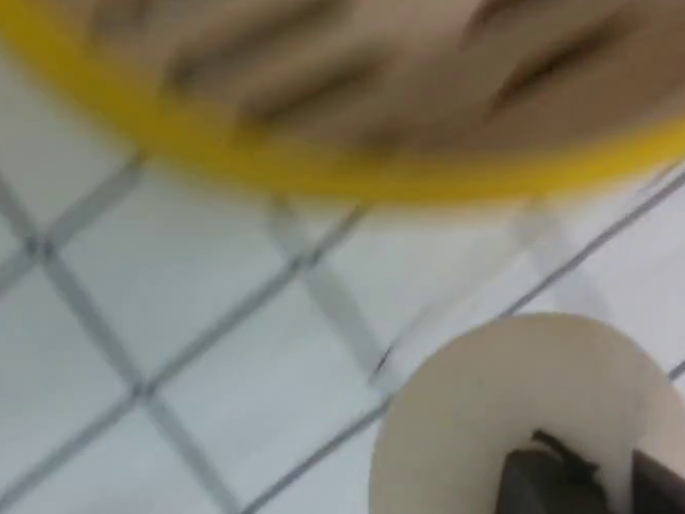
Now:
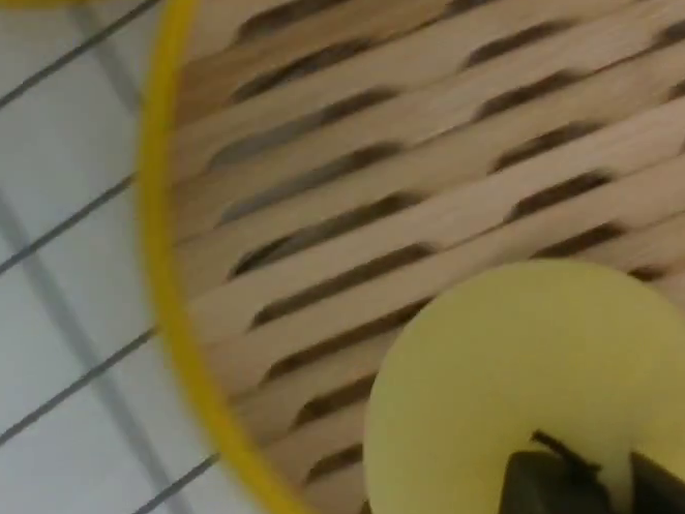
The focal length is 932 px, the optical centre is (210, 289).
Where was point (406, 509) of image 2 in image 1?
moved
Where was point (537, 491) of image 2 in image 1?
on the gripper
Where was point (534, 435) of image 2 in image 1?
on the gripper
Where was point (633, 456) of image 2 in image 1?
on the gripper
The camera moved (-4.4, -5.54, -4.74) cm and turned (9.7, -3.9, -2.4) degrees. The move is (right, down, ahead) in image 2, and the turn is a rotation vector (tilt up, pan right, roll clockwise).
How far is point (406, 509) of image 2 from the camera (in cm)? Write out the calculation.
In image 1: it moved, so can't triangulate
Estimated depth ≈ 12.2 cm
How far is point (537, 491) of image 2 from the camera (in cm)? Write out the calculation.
In image 1: it moves with the camera, so can't triangulate
Estimated depth ≈ 10.3 cm
